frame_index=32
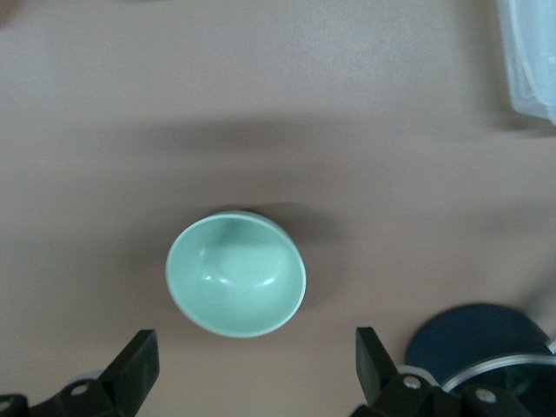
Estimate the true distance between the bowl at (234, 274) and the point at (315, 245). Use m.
Approximately 0.096 metres.
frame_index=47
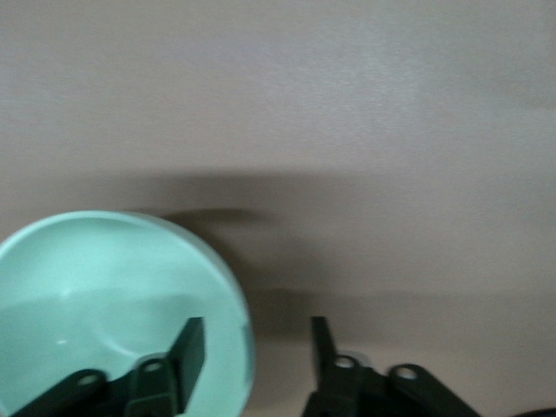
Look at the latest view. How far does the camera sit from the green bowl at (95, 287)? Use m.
Approximately 0.204 metres.
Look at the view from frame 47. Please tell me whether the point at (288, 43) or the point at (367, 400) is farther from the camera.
The point at (288, 43).
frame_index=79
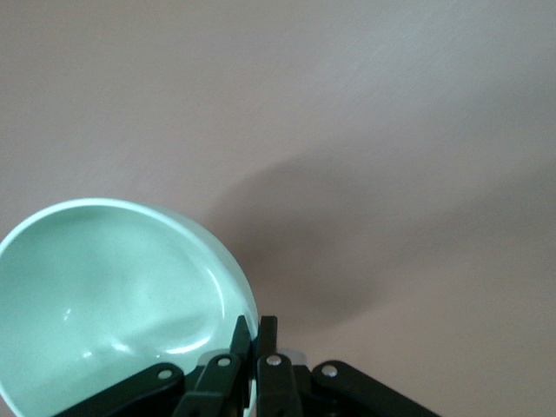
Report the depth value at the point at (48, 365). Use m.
Approximately 0.181 metres.
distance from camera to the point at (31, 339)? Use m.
Approximately 0.178 metres.
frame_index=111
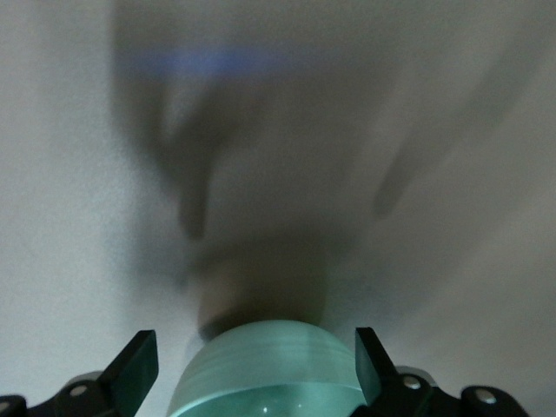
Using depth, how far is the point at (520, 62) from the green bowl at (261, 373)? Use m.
Approximately 0.173 metres.
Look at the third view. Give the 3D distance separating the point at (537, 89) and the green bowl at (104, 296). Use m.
Approximately 0.321 metres.
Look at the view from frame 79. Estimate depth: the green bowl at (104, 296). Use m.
Approximately 0.200 metres.
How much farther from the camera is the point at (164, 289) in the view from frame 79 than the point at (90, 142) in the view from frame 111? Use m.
0.068 metres.
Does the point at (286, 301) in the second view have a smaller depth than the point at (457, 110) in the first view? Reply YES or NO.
YES.
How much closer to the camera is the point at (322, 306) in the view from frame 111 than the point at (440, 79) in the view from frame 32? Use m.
0.070 metres.
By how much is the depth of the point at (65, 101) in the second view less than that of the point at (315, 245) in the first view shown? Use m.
0.173 metres.
